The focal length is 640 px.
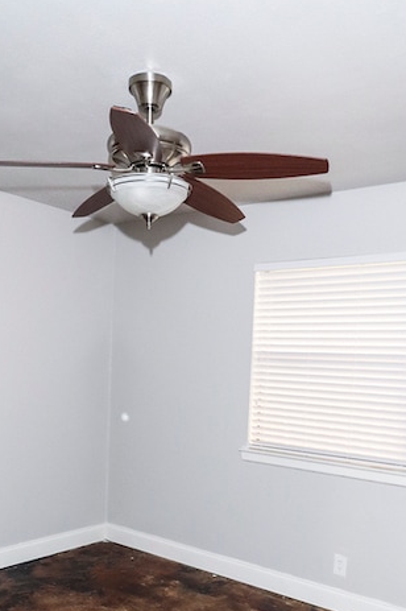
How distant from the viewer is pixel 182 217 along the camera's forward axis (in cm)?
457

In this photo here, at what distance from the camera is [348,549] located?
365 cm

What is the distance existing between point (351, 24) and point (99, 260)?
304 centimetres

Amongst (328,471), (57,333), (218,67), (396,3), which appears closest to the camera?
(396,3)

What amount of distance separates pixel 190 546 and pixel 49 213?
8.24 feet

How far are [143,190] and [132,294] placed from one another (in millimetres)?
2684

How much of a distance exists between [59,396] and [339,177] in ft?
7.75

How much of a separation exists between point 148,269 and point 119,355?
2.23ft

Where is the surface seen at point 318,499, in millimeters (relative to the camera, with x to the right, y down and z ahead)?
(704, 1181, 3801)

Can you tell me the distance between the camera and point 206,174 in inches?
93.7

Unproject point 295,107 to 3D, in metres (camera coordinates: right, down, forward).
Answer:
(0.36, -0.76, 2.78)

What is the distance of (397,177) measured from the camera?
3.66 m

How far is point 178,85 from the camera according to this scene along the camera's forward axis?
259 centimetres

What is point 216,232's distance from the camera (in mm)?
4443

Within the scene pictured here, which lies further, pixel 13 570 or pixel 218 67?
pixel 13 570

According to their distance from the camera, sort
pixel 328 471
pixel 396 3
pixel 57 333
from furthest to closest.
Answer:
pixel 57 333 > pixel 328 471 > pixel 396 3

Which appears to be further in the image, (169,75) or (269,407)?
(269,407)

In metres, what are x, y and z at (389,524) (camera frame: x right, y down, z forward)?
(1.06, 1.24, 3.53)

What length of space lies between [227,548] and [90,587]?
96 cm

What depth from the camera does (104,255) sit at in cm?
493

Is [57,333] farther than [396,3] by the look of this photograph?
Yes

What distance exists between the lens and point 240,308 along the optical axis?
168 inches

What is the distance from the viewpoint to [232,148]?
329 centimetres
